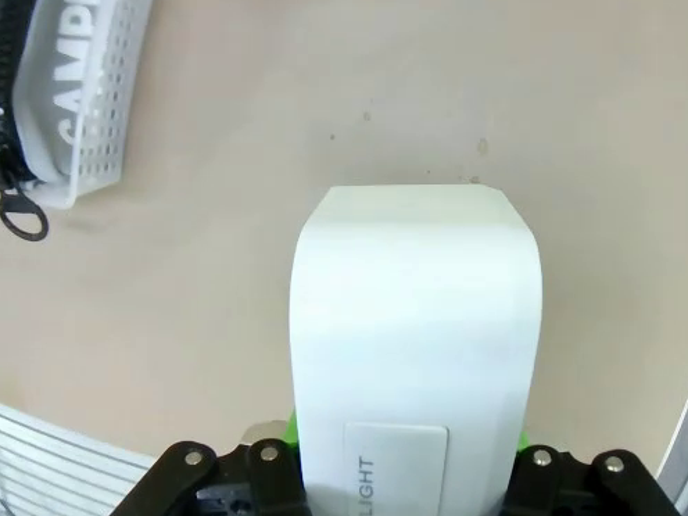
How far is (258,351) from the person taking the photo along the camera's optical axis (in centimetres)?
31.0

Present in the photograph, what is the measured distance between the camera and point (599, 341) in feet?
1.02

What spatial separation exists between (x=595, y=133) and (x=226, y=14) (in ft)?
0.79

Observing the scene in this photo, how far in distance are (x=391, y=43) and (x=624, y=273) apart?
0.686ft

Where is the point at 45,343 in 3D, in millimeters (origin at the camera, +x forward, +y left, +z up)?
(321, 218, -62)

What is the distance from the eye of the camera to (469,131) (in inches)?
11.13

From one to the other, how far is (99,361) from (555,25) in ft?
1.22

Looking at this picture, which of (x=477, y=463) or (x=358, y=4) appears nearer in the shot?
(x=477, y=463)

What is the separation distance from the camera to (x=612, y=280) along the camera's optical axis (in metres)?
0.30

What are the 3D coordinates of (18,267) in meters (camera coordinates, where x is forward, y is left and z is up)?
(0.314, 0.235, -0.008)

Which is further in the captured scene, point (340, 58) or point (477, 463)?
point (340, 58)

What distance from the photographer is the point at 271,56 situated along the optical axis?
0.29 m

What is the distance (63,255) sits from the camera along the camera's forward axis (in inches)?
12.16

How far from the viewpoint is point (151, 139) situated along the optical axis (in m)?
0.30

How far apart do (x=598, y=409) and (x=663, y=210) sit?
0.15m

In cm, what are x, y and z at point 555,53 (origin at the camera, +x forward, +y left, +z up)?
(27.4, -12.9, 12.5)

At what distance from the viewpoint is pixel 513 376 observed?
86 mm

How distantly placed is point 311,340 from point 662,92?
0.30 meters

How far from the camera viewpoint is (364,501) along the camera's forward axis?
97 mm

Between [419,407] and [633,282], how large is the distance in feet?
0.90
